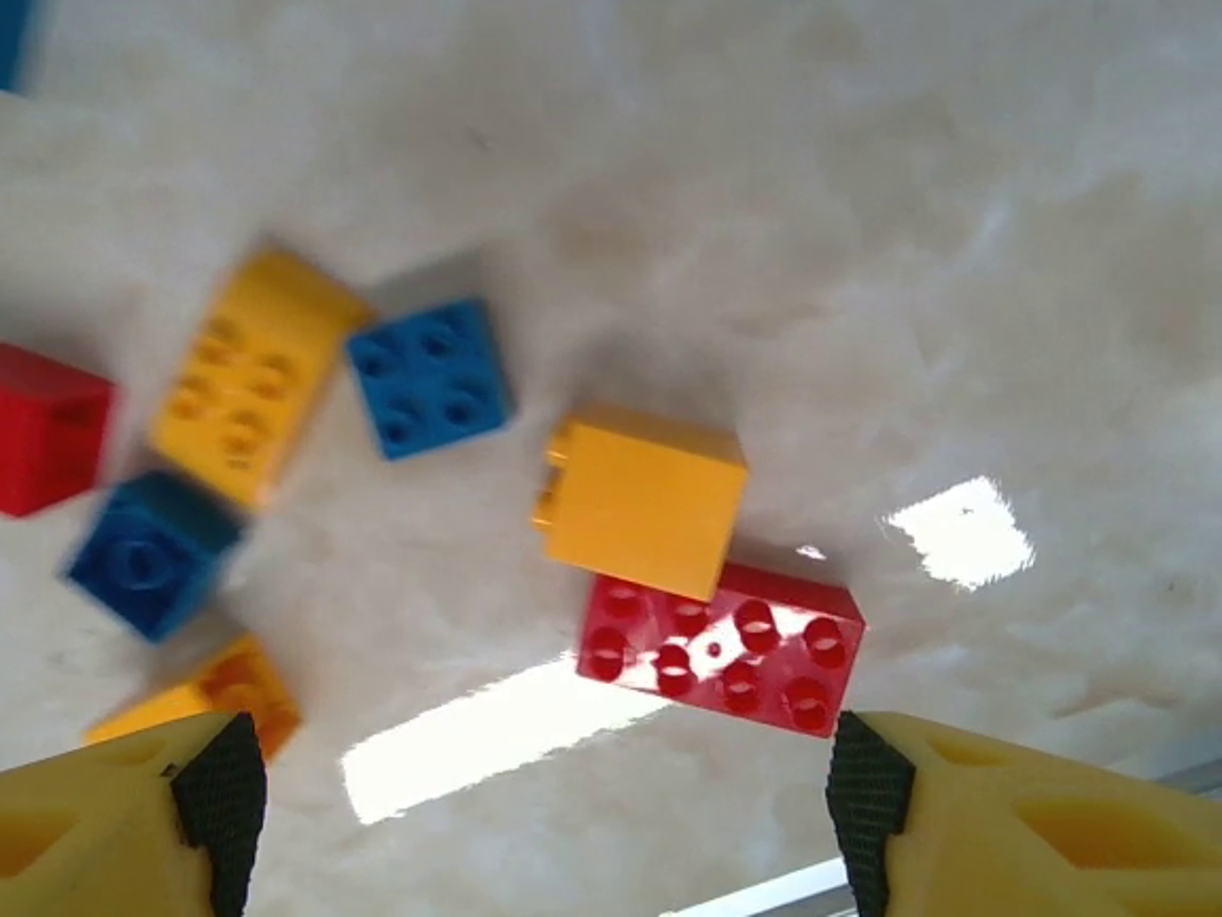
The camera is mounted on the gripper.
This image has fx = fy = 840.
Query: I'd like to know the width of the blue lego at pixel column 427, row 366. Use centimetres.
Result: Just about 3.3 cm.
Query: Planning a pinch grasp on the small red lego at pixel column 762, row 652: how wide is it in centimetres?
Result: It measures about 3.5 cm.
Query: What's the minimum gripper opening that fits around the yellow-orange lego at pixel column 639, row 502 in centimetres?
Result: Around 4.0 cm, I'd say.
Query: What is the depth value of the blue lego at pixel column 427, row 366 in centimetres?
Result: I'd say 19.3 cm.
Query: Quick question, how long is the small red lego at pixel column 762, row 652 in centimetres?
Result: It's 6.1 cm long.
